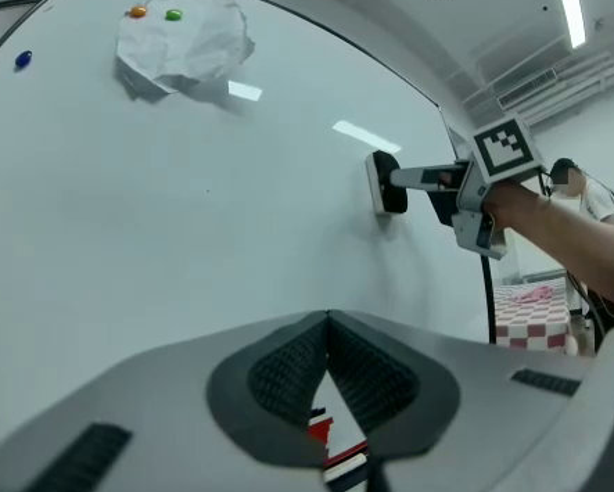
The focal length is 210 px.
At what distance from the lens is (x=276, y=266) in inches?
9.14

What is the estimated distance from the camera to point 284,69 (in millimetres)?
274

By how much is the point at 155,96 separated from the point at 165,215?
15.1cm

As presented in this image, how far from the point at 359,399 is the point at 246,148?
25.6 cm

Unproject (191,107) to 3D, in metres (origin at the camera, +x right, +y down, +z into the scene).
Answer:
(-0.144, -0.161, 0.203)

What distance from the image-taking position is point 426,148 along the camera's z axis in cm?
44.7

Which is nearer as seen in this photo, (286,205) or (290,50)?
(286,205)

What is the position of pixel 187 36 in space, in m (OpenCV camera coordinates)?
(-0.181, -0.286, 0.188)

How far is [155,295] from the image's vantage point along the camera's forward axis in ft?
0.572

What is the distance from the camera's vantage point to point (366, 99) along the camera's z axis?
0.364 m

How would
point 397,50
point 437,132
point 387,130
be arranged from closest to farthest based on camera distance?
point 387,130 < point 437,132 < point 397,50

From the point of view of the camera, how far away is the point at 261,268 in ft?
0.735

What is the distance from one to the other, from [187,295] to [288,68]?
1.204 feet

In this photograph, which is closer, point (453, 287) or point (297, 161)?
point (297, 161)

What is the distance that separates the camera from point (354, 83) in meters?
0.354

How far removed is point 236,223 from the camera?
21.8 centimetres

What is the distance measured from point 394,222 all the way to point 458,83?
11.849 feet

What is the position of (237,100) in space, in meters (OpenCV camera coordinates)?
(-0.097, -0.190, 0.232)

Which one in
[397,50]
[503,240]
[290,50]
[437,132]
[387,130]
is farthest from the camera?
[397,50]

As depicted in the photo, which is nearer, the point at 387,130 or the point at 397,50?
the point at 387,130

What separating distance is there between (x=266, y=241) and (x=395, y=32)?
3.056 m

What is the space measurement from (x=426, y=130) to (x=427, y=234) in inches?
12.91

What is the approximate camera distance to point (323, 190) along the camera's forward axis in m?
0.276
